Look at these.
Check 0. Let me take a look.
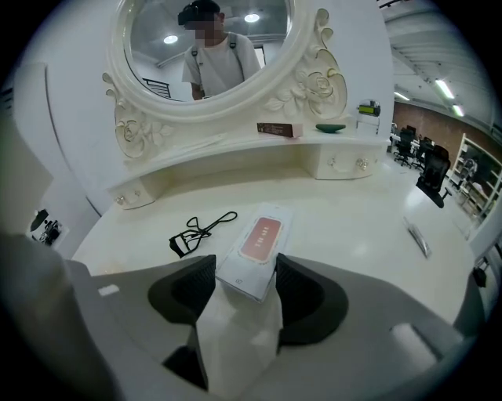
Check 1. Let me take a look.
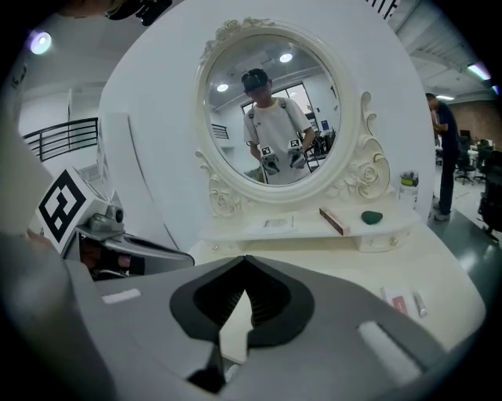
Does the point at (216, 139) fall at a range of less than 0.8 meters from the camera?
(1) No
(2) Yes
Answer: 2
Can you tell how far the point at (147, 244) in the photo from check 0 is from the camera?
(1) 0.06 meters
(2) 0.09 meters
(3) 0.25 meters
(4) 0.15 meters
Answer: 4
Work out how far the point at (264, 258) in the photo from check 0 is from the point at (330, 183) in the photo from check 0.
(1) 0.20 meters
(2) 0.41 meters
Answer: 1
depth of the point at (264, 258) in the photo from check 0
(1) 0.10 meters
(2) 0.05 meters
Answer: 1
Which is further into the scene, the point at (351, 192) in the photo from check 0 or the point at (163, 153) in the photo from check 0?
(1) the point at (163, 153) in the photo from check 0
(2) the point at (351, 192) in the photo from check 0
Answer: 1
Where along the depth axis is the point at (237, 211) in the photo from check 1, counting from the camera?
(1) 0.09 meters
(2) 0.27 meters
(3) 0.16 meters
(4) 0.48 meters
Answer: 4
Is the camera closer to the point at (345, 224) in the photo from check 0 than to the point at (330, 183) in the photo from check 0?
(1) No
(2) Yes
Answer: 2
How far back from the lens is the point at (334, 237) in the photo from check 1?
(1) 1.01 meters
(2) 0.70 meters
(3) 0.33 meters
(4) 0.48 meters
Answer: 3
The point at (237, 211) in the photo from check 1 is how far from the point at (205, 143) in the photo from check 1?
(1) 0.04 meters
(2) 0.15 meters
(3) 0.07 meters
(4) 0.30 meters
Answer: 4
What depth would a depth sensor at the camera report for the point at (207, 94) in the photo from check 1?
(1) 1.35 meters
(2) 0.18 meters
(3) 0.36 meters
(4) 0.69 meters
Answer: 3
